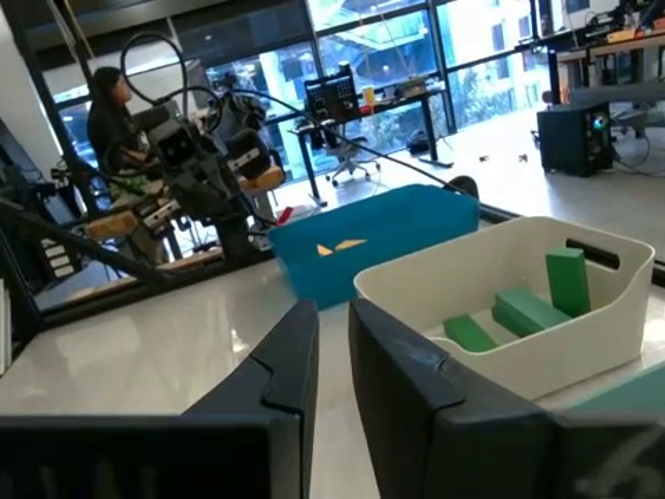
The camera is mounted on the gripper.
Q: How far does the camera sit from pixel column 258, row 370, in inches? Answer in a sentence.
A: The camera sees pixel column 258, row 370 at a depth of 2.8 inches.
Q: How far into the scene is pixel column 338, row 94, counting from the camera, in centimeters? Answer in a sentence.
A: From the viewpoint of this photo, pixel column 338, row 94 is 374.2 centimeters away.
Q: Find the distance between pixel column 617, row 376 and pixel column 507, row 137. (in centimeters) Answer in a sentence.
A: Measured in 3D, the distance from pixel column 617, row 376 to pixel column 507, row 137 is 411.6 centimeters.
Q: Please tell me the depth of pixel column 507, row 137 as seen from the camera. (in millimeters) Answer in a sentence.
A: From the lens, pixel column 507, row 137 is about 4071 millimeters away.
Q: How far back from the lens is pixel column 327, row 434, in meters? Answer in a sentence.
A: From the viewpoint of this photo, pixel column 327, row 434 is 0.338 meters away.
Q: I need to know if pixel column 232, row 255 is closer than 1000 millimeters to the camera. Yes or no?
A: yes
